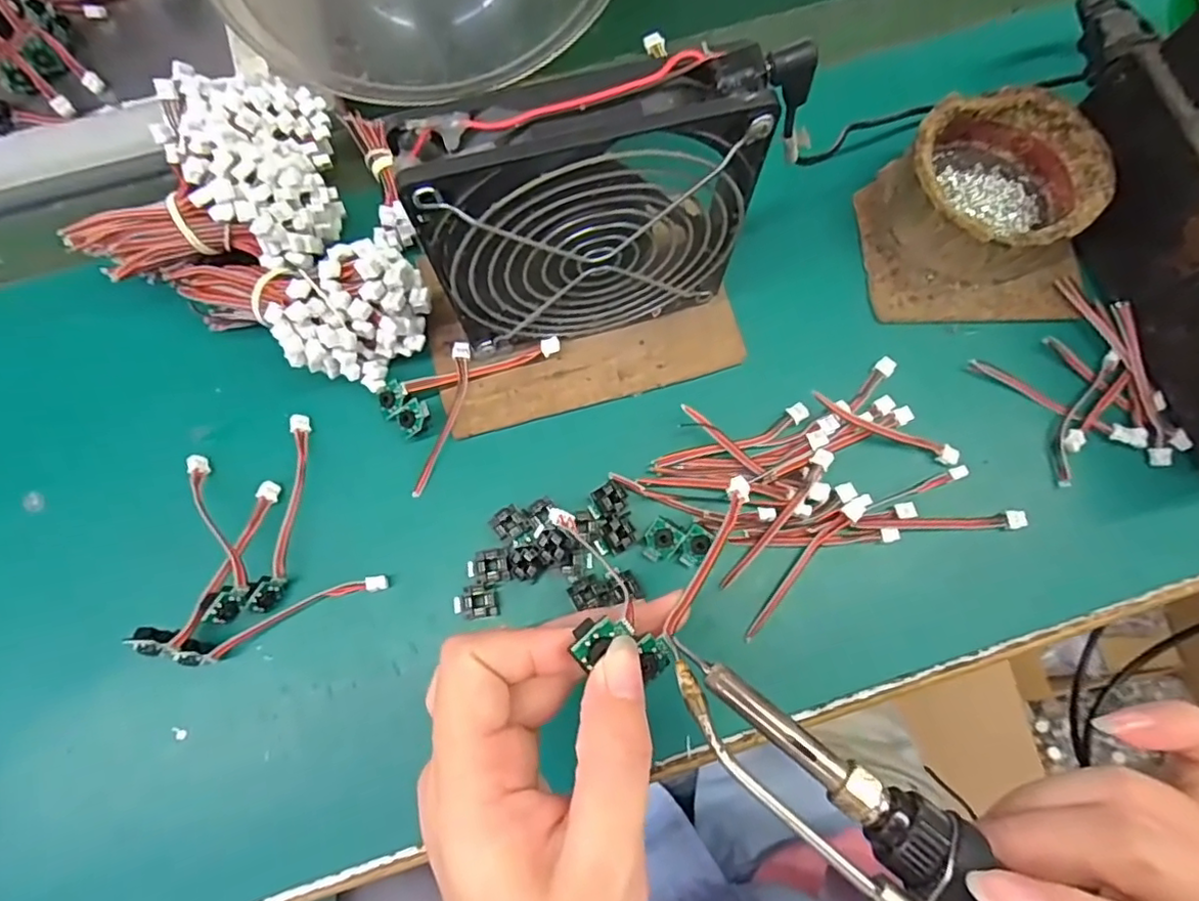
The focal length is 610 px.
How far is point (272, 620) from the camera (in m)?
0.251
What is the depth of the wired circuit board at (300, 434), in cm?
26.9
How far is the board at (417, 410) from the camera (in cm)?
28.4
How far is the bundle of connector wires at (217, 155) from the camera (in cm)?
28.6
